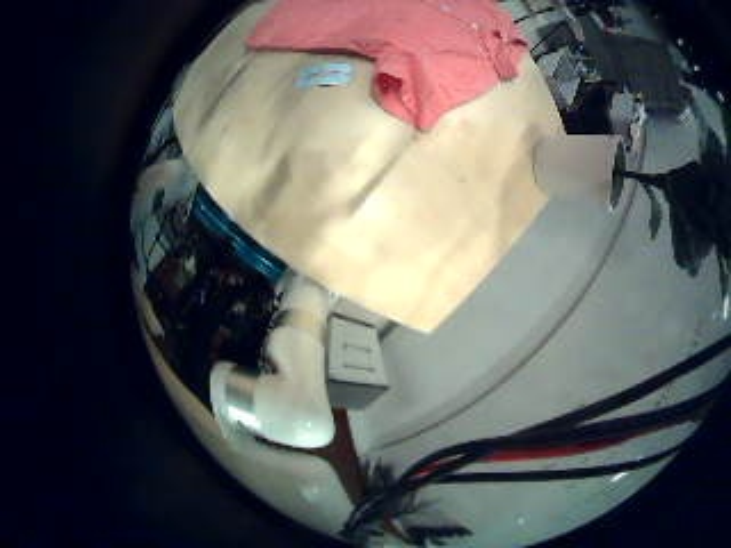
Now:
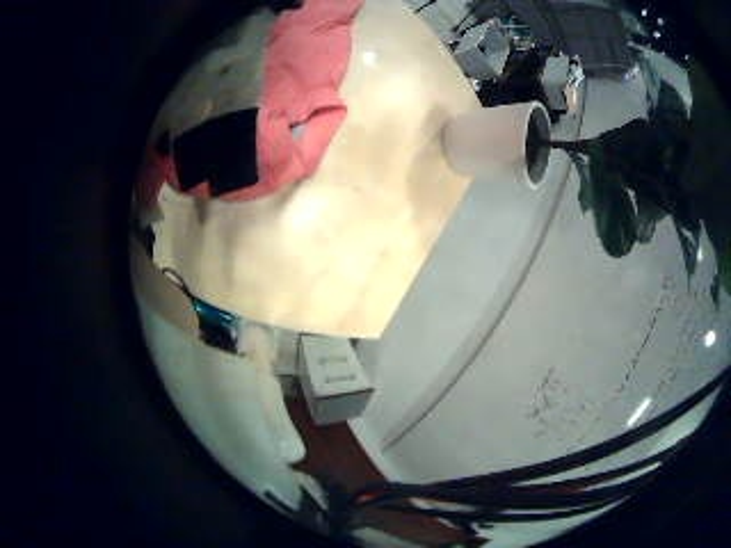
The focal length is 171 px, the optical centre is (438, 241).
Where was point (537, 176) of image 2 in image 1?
[614, 202]
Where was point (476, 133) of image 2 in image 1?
[568, 154]
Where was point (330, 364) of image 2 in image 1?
[352, 351]
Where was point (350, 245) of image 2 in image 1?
[442, 230]
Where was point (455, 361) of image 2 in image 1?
[486, 379]
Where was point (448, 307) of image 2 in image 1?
[492, 322]
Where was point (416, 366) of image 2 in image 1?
[442, 375]
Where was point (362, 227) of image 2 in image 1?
[456, 216]
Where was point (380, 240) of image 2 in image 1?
[467, 234]
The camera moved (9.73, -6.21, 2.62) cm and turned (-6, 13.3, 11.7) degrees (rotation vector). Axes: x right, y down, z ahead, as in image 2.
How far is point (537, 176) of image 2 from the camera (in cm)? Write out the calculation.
Same point in image 1: (614, 202)
Lens distortion: too large to triangulate
Depth ≈ 35.4 cm
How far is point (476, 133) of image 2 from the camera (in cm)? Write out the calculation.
Same point in image 1: (568, 154)
Lens distortion: too large to triangulate
Depth ≈ 31.1 cm
